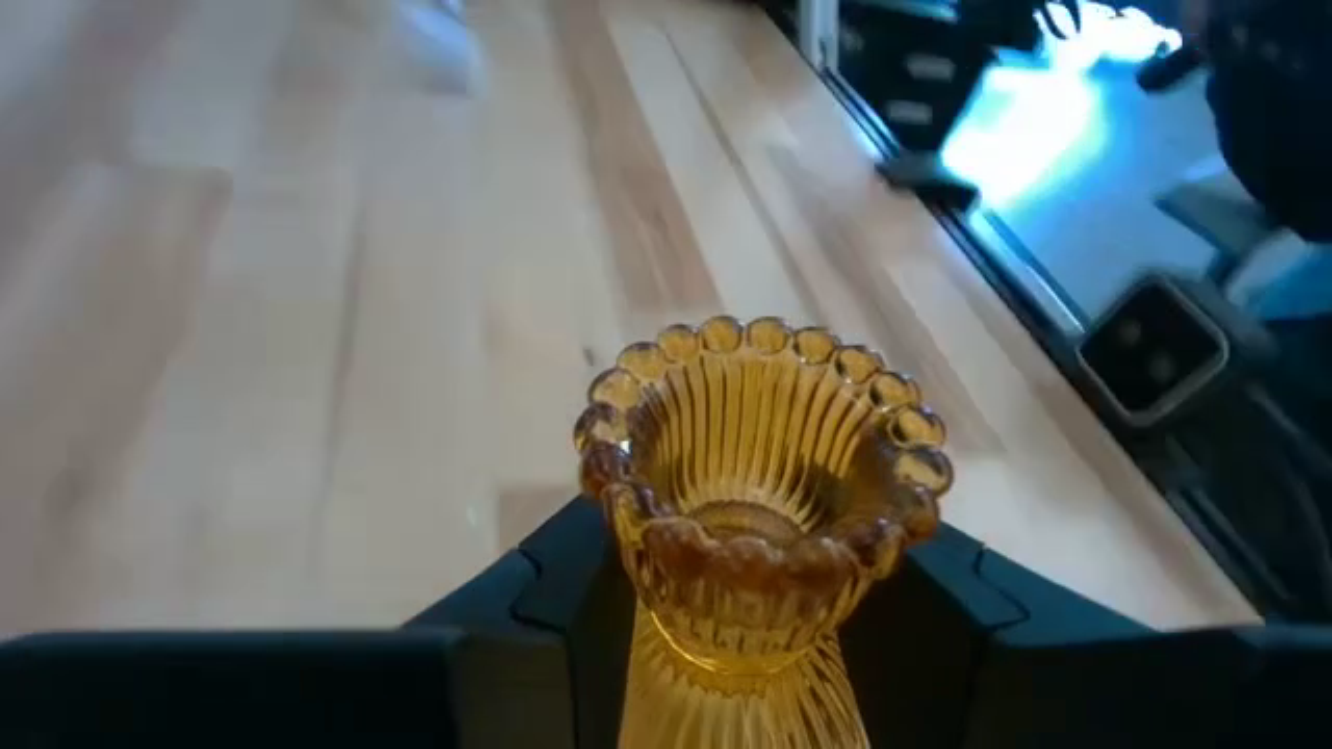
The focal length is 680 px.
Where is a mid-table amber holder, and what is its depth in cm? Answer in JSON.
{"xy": [764, 475], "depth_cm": 10.4}
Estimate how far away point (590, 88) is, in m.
0.39
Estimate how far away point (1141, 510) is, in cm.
24.5
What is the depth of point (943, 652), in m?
0.07
